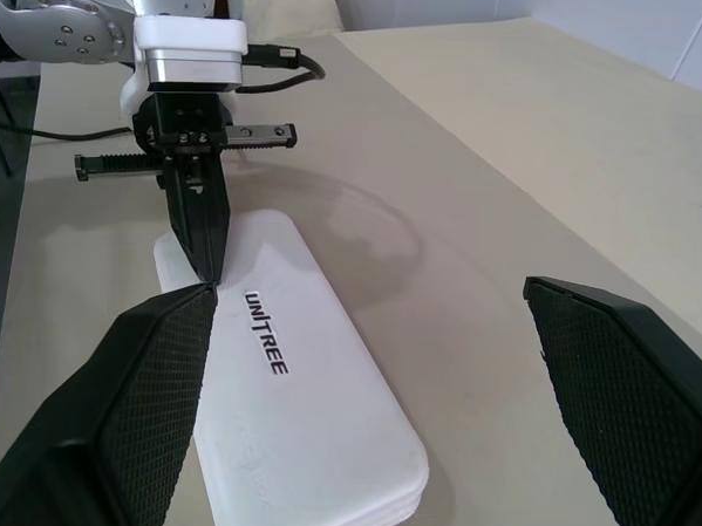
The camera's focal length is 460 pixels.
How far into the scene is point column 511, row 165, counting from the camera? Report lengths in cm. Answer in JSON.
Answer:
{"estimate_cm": 44.0}
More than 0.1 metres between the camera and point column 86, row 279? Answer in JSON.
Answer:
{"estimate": true}
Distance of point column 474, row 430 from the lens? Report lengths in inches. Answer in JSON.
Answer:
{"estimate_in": 8.9}
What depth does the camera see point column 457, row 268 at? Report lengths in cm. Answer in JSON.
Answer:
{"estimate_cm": 31.8}
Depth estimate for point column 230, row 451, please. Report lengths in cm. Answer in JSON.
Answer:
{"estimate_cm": 18.9}
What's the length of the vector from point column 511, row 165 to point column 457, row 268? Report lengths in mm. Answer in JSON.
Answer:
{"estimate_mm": 174}
